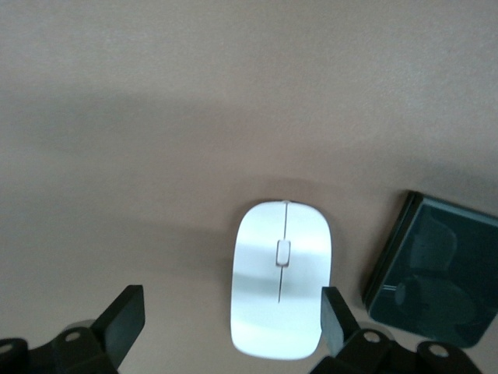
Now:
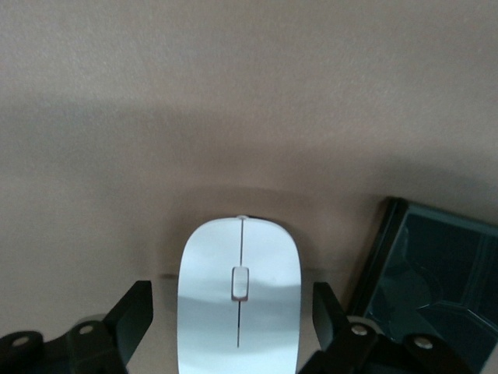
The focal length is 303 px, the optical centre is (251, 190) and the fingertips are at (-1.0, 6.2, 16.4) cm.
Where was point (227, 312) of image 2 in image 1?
[271, 274]
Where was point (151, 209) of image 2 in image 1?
[214, 192]
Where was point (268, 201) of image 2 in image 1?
[307, 190]
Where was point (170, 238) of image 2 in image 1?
[228, 216]
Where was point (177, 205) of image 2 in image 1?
[234, 190]
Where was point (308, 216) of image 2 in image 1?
[339, 203]
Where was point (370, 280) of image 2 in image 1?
[388, 259]
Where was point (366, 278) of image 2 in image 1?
[384, 256]
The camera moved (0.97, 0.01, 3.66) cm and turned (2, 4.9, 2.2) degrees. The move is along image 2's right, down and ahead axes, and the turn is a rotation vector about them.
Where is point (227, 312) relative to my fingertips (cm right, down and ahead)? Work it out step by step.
Same point in image 1: (271, 274)
Lens distortion: small
Without the rotation = (271, 274) rotated by (-2, -4.9, -2.2) degrees = (249, 285)
Parallax in y = 285 - 312 = -27 px
Pixels from centre = 285 - 190 = 95 px
Depth = (focal length * move down - pixels from centre * move ahead) / parallax = (303 * 0.01 - 95 * 3.66) / (-27) = (3.03 - 347.7) / (-27) = -344.67 / (-27) = 12.8 cm
Right of the camera = (x - centre x) * depth / focal length = (227 - 251) * 12.8 / 303 = -1.0 cm
Down from the camera = (y - centre y) * depth / focal length = (312 - 190) * 12.8 / 303 = 5.2 cm
Offset = (right, down, depth) - fingertips = (-1.0, 5.2, 12.8) - (-1.0, 6.2, 16.4) = (0.0, -1.0, -3.6) cm
If I closed now, would that point be between the fingertips? maybe
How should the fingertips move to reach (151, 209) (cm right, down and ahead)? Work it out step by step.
Same point in image 1: (214, 192)
Lens distortion: small
Without the rotation = (214, 192) rotated by (-2, -4.9, -2.2) degrees = (188, 205)
Parallax in x = 188 - 151 = 37 px
Pixels from centre = 188 - 251 = -63 px
Depth = (focal length * move right - pixels from centre * move ahead) / parallax = (303 * 0.97 - (-63) * 3.66) / 37 = (293.91 - (-230.58)) / 37 = 524.49 / 37 = 14.2 cm
Right of the camera = (x - centre x) * depth / focal length = (151 - 251) * 14.2 / 303 = -4.7 cm
Down from the camera = (y - centre y) * depth / focal length = (209 - 190) * 14.2 / 303 = 0.9 cm
Offset = (right, down, depth) - fingertips = (-4.7, 0.9, 14.2) - (-1.0, 6.2, 16.4) = (-3.7, -5.3, -2.2) cm
If I closed now, would that point be between the fingertips? no
